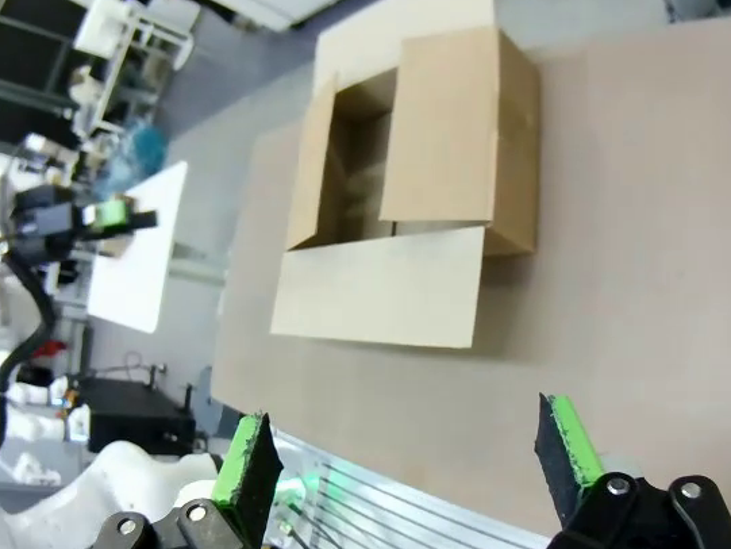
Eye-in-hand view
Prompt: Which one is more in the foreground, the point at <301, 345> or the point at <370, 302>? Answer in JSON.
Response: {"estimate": "point at <370, 302>"}

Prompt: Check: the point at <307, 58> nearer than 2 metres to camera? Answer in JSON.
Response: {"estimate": false}

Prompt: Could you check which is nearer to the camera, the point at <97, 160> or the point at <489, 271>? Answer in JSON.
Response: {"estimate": "point at <489, 271>"}

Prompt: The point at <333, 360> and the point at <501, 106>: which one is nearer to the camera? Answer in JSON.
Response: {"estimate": "point at <501, 106>"}

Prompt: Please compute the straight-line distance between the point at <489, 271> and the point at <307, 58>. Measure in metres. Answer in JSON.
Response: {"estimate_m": 2.527}

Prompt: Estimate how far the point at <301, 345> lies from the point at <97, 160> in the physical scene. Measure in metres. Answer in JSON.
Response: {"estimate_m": 4.338}

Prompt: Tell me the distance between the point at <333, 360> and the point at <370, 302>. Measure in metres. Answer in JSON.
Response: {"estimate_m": 0.231}

